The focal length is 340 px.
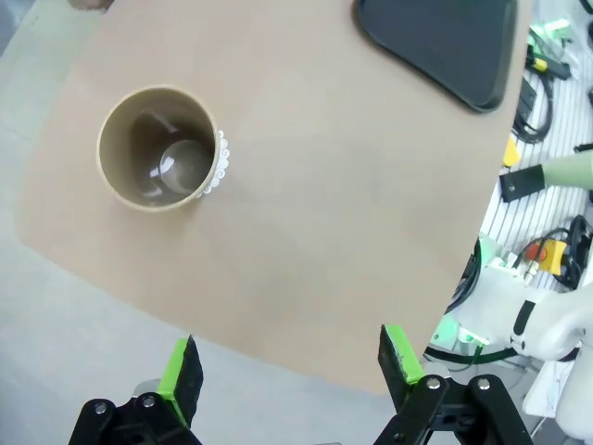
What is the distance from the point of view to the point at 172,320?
366 mm

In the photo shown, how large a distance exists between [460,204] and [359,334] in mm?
224

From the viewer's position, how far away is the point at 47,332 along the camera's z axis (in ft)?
3.601

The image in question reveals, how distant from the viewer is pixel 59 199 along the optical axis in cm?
32.8

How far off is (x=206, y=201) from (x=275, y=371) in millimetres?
1066

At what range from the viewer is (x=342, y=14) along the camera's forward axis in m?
0.375

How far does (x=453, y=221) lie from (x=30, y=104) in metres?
1.518

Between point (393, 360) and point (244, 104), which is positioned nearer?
point (393, 360)

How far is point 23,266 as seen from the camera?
1065 mm

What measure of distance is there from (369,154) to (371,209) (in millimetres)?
68

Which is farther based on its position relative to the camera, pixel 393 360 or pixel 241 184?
pixel 241 184

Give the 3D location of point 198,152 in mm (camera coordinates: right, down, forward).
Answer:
(-102, -85, 358)

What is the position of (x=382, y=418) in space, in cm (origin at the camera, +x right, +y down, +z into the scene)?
(43.1, 88.9, 137.7)

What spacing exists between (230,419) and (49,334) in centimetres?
84.2

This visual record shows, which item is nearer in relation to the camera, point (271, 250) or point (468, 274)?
point (271, 250)

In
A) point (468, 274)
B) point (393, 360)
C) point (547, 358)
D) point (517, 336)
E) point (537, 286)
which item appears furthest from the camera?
point (537, 286)

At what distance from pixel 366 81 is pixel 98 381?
1.438 m

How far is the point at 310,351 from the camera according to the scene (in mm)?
401

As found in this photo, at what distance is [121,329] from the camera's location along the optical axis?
1.159 m

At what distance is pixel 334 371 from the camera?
16.13 inches

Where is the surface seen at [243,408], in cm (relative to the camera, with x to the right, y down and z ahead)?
(-19.5, 73.3, 124.1)

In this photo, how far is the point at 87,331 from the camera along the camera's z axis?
1.131 meters

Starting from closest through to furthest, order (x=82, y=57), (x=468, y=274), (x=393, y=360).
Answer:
(x=393, y=360) < (x=82, y=57) < (x=468, y=274)
